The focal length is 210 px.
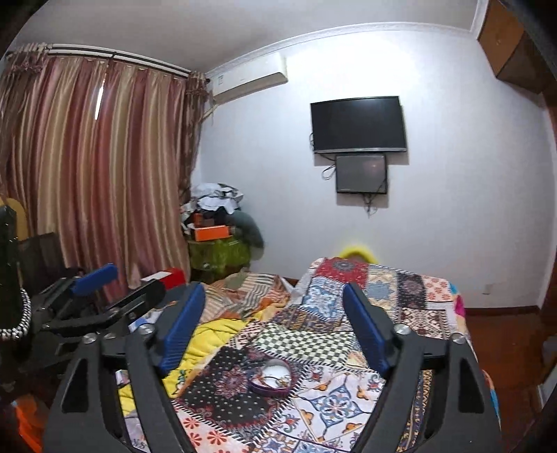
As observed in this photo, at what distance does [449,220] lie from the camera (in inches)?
46.41

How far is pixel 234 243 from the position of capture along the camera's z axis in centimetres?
187.6

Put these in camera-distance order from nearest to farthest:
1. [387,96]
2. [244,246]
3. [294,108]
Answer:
[387,96], [294,108], [244,246]

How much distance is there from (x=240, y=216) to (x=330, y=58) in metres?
1.653

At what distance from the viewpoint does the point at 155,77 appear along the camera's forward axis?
1560mm

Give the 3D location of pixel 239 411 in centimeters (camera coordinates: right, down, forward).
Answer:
(-6.1, 34.9, 30.2)

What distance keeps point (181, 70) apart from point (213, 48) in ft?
1.582

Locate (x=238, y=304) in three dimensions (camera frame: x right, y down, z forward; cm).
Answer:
(-17.4, 39.6, 109.9)

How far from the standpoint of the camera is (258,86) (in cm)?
174.9

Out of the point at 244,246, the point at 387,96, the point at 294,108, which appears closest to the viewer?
the point at 387,96

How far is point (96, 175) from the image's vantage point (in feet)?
4.108

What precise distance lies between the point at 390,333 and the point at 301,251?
179.4cm

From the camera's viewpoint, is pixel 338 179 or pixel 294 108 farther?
pixel 294 108

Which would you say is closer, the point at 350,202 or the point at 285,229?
the point at 350,202

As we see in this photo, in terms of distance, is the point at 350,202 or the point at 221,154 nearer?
the point at 350,202

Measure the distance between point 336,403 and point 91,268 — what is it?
1.777 metres

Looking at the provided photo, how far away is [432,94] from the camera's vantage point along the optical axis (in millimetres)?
1039

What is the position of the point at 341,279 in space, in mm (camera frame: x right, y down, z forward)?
(305, 212, 886)

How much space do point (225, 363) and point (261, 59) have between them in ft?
7.334

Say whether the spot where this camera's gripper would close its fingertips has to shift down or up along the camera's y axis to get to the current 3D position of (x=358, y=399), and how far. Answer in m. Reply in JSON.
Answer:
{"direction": "down", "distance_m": 0.312}

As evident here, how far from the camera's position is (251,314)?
103.2 centimetres

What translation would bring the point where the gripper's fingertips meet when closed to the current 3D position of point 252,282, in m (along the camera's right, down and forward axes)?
(-0.117, 0.285, 1.186)

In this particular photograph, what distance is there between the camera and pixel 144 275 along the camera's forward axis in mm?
1640

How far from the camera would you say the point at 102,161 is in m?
1.282

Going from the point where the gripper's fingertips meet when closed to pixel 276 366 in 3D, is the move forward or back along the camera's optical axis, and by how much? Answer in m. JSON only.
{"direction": "forward", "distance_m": 0.306}

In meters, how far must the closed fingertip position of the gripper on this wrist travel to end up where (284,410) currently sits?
0.366

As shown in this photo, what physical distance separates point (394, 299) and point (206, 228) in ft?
4.693
